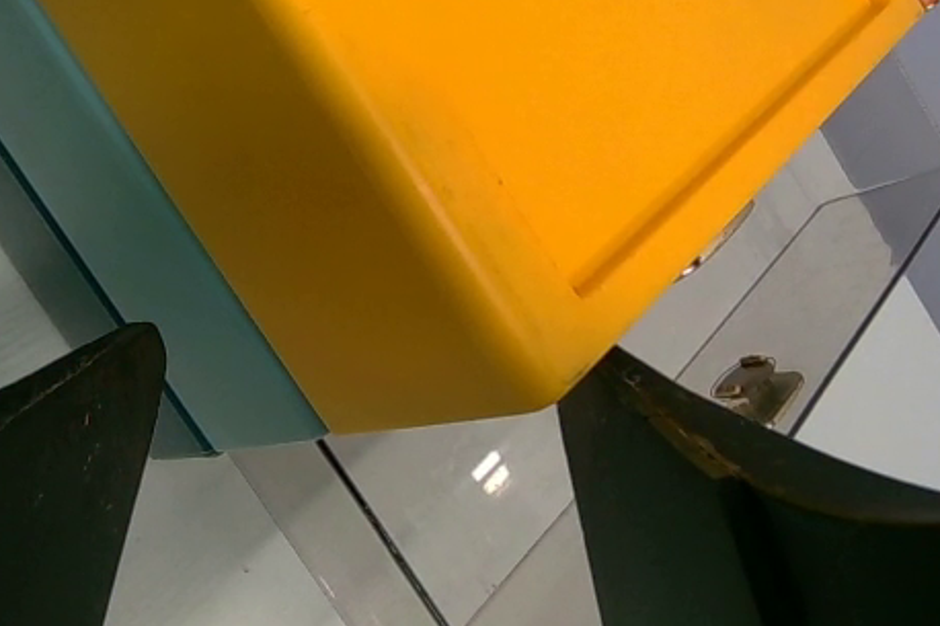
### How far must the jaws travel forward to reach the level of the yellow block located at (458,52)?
2.0 cm

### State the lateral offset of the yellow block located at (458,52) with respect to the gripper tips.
right: 1.6 cm

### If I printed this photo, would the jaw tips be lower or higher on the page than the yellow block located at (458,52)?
lower

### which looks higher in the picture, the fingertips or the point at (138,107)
the point at (138,107)

